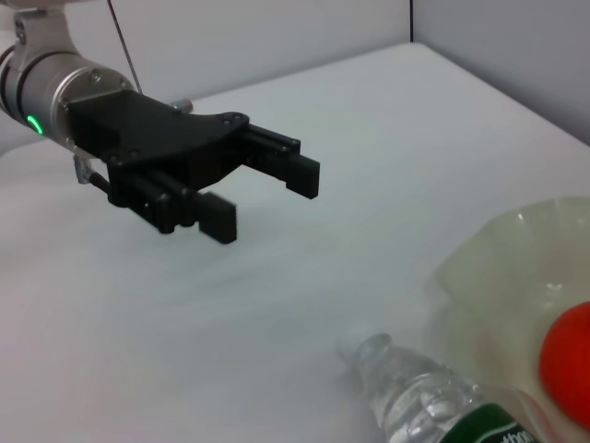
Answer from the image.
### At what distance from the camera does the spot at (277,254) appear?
The camera is 499 mm from the spot at (277,254).

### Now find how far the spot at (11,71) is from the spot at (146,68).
About 417 mm, straight-line.

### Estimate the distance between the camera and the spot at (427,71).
Approximately 750 mm.

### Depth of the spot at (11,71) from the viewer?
Close to 332 mm.

